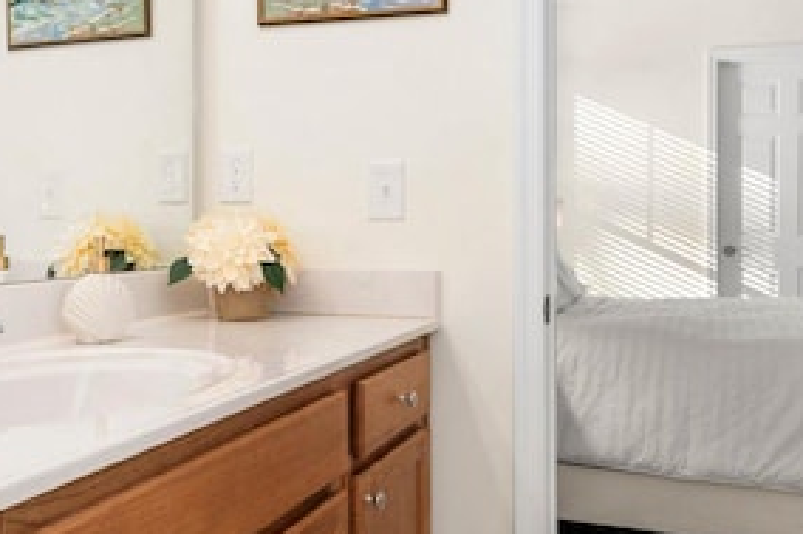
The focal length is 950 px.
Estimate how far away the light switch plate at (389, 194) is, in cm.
197.9
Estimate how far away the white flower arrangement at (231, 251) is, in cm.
187.2
